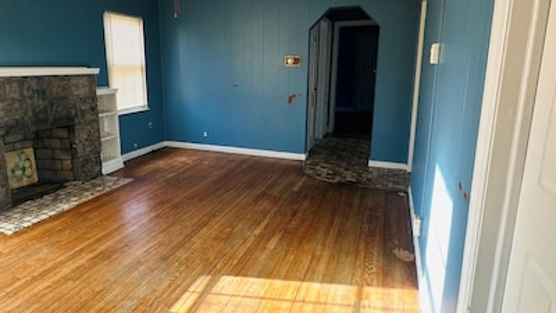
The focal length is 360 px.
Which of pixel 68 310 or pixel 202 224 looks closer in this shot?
pixel 68 310

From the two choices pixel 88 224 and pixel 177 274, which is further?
pixel 88 224

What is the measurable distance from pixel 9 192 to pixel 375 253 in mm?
3531

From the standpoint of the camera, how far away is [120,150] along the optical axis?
4985 millimetres

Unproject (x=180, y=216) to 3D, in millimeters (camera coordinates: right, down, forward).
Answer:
(-976, 581, 3458)

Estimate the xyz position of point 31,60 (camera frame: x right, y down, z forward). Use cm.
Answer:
(-273, -106, 360)

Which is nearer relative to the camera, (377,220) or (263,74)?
(377,220)

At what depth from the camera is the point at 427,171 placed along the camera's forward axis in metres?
2.80

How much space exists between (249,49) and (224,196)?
262 centimetres

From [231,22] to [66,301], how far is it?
14.8ft

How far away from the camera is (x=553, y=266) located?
987mm

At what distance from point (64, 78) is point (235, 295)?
3.18 metres

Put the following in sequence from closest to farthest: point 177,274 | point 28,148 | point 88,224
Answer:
point 177,274 < point 88,224 < point 28,148

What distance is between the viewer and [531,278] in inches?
43.4

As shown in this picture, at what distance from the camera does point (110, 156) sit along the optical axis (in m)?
4.81

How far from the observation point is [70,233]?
3.01 meters

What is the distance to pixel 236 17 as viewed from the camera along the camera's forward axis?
544 cm

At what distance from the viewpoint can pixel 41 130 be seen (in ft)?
12.7

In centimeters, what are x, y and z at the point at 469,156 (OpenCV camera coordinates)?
(70, -1, 144)

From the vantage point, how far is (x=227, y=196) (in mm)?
4021

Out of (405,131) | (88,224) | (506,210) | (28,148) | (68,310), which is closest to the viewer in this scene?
(506,210)

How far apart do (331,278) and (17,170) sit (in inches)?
148

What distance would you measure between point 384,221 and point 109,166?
3.53m
